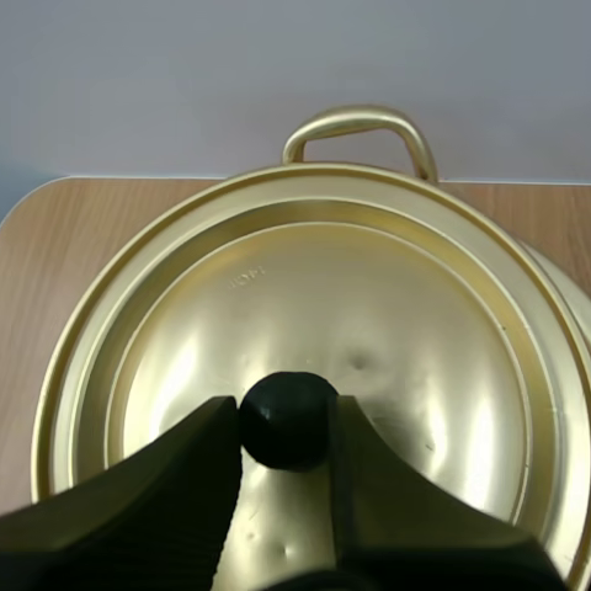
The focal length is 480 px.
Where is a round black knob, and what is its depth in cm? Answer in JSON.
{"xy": [283, 411], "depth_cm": 12.0}
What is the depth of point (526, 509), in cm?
12.9
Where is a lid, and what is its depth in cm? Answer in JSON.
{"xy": [349, 273], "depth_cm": 15.5}
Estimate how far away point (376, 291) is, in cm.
15.1
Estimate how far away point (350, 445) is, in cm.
8.9
